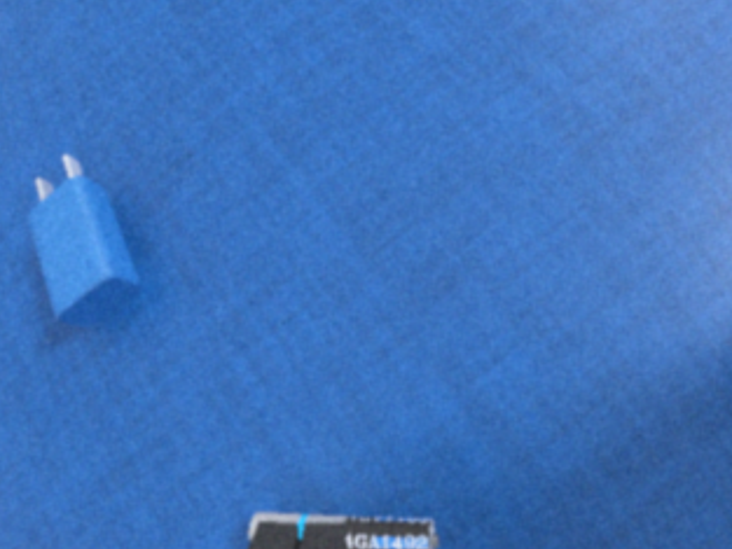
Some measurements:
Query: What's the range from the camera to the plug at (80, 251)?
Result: 150 millimetres from the camera.
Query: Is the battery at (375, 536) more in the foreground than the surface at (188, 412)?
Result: yes
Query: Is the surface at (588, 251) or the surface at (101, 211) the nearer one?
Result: The nearer one is the surface at (588, 251).
